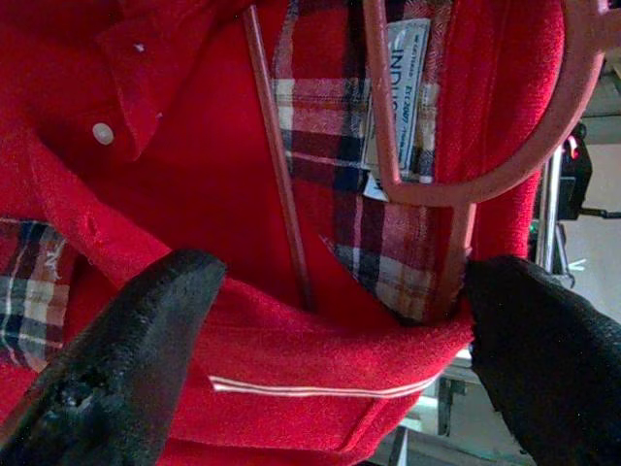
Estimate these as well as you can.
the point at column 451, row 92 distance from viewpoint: 11.3 cm
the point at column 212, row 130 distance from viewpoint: 17.3 cm
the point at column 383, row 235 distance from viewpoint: 13.0 cm
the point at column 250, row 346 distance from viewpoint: 12.2 cm
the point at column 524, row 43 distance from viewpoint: 9.3 cm
